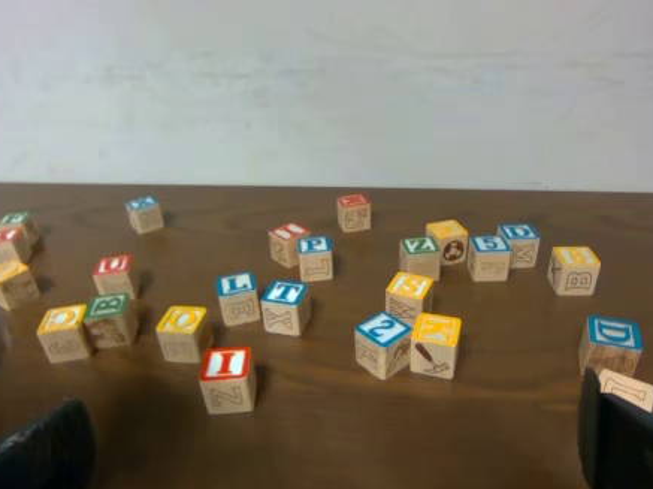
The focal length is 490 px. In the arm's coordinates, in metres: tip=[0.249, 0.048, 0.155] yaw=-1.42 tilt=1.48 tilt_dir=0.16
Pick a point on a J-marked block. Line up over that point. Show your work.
J-marked block: pixel (611, 344)
Where the gripper would land: below the image
Offset right in the image: about 0.170 m
Offset up in the image: about 0.187 m
Image right, in the arm's axes = (cos(yaw), sin(yaw)) = (cos(-1.42), sin(-1.42)) = (0.150, -0.989)
Image up, in the arm's axes = (-sin(yaw), cos(yaw)) = (0.989, 0.150)
Move = offset right * image right + offset up * image up = 0.170 * (0.150, -0.989) + 0.187 * (0.989, 0.150) = (0.210, -0.140) m
New position = tip + move = (0.249, 0.048) + (0.210, -0.140) = (0.459, -0.092) m
Distance to move = sqrt(0.210^2 + (-0.140)^2) = 0.252 m
Lined up before moving (within 0.02 m)? 0.252 >= 0.02, so no
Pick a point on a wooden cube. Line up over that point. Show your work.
Wooden cube: pixel (226, 380)
Where the gripper would land: below the image
Offset right in the image: about -0.078 m
Offset up in the image: about 0.160 m
Image right, in the arm's axes = (cos(yaw), sin(yaw)) = (cos(-1.42), sin(-1.42)) = (0.150, -0.989)
Image up, in the arm's axes = (-sin(yaw), cos(yaw)) = (0.989, 0.150)
Move = offset right * image right + offset up * image up = -0.078 * (0.150, -0.989) + 0.160 * (0.989, 0.150) = (0.147, 0.101) m
New position = tip + move = (0.249, 0.048) + (0.147, 0.101) = (0.396, 0.149) m
Distance to move = sqrt(0.147^2 + 0.101^2) = 0.178 m
Lined up before moving (within 0.02 m)? 0.178 >= 0.02, so no
